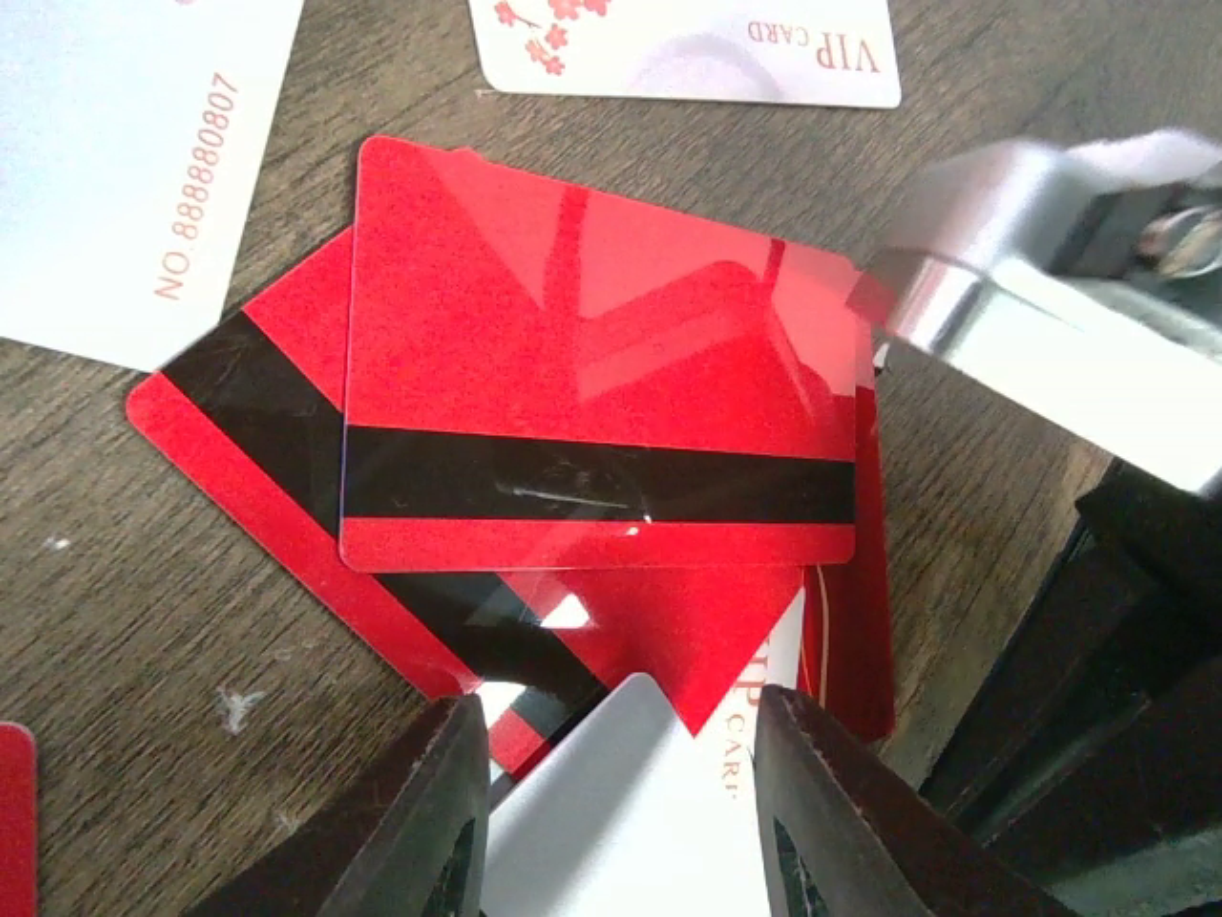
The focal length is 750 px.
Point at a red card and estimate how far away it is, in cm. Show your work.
Location: (600, 381)
Edges: (596, 567), (603, 194)
Size in pixels = sqrt((603 - 596)^2 + (567 - 194)^2) = 373 px
Real size ≈ 5.4 cm
Depth = focal length * real size / size in pixels = 750 * 5.4 / 373 = 10.9 cm
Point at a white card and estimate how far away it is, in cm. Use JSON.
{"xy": [799, 52], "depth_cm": 13.0}
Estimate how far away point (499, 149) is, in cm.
10.2
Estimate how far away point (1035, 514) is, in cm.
16.3
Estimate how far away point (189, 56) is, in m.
0.08
